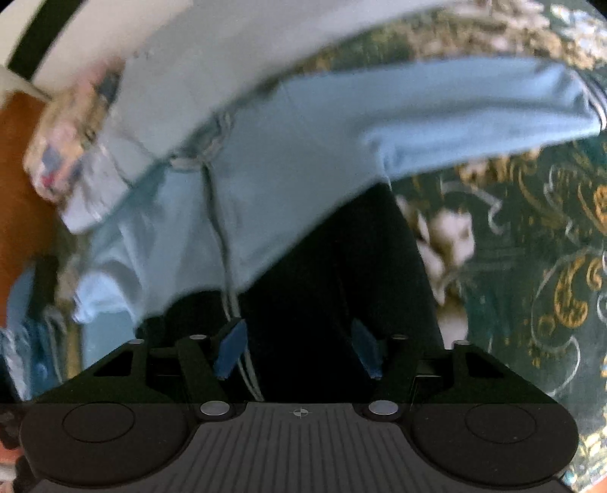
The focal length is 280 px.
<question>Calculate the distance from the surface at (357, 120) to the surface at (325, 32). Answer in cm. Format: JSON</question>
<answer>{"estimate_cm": 20.6}</answer>
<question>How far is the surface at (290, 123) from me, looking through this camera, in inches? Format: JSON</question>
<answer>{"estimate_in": 11.9}</answer>
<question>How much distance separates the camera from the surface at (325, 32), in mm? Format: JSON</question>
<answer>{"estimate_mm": 329}</answer>
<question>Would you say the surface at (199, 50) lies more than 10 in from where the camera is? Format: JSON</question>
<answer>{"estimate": true}</answer>
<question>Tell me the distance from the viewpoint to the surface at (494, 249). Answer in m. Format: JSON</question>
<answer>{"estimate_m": 0.194}</answer>
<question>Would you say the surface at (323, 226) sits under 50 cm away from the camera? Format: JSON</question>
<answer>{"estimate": true}</answer>
